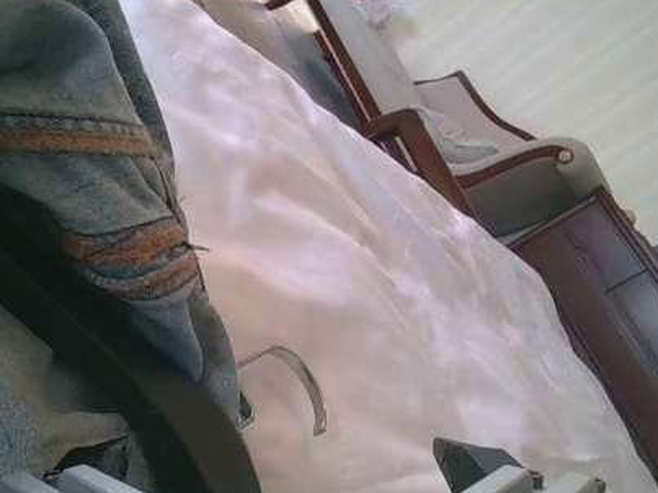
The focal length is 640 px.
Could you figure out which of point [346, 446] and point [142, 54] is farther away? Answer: Point [142, 54] is more distant.
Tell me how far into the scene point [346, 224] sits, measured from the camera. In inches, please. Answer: 23.0 inches, roughly.
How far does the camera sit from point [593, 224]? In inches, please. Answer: It's 112.5 inches away.
